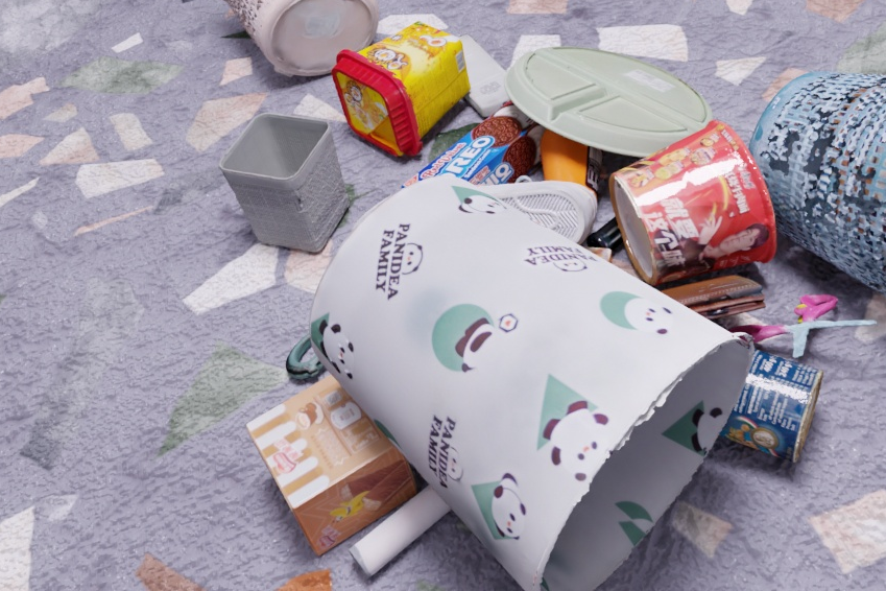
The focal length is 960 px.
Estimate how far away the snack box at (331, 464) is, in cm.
76.5
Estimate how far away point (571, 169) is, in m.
0.929
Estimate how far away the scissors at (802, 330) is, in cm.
80.0
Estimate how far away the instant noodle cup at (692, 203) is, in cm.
86.1
